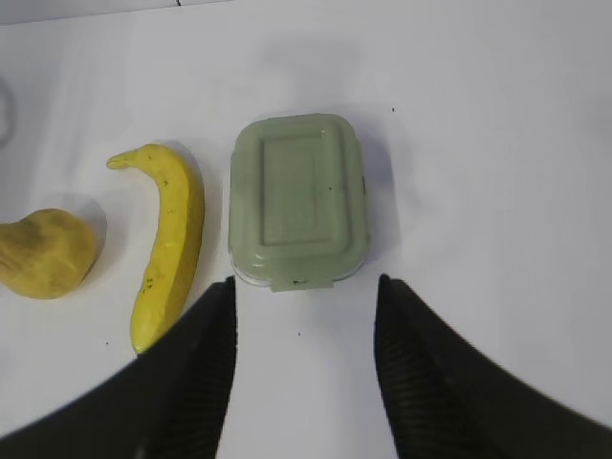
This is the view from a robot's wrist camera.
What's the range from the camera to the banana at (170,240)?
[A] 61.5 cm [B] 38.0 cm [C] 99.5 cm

B

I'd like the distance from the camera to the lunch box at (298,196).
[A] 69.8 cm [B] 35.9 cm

B

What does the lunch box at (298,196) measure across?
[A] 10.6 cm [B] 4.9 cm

A

